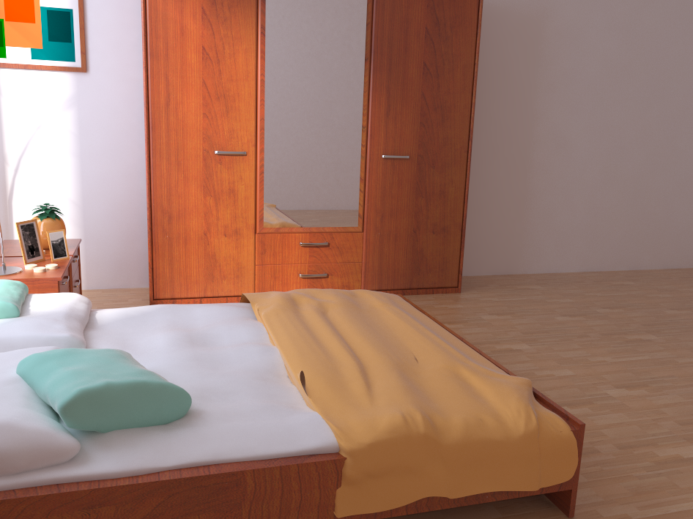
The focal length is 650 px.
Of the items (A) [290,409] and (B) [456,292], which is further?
(B) [456,292]

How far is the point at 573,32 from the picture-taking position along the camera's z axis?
15.6 feet

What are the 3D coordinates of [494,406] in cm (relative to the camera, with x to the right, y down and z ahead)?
(43, 42, 186)

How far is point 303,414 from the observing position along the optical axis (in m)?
1.78

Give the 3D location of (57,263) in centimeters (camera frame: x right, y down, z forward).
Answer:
(-130, 2, 294)

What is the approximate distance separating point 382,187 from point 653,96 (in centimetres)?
253

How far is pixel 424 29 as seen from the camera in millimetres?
3952

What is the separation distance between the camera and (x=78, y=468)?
149 centimetres

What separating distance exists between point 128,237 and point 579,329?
9.21 feet

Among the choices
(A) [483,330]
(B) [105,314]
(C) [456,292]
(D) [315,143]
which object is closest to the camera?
(B) [105,314]

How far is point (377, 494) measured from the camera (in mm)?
1659

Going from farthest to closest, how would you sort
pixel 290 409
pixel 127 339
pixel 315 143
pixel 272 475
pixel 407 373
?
1. pixel 315 143
2. pixel 127 339
3. pixel 407 373
4. pixel 290 409
5. pixel 272 475

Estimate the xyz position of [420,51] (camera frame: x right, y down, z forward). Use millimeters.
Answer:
(454, -1271, 3972)

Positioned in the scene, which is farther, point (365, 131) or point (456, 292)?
point (456, 292)

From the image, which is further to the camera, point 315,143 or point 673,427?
point 315,143

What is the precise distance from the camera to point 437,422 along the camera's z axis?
5.70ft

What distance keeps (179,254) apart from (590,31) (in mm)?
3381

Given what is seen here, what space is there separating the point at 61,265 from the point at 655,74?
14.7 ft

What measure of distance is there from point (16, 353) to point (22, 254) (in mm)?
1056

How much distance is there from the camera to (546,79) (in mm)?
4769

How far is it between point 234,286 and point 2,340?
1919 millimetres

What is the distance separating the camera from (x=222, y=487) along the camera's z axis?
1.54 meters

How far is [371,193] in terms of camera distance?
4.07 meters
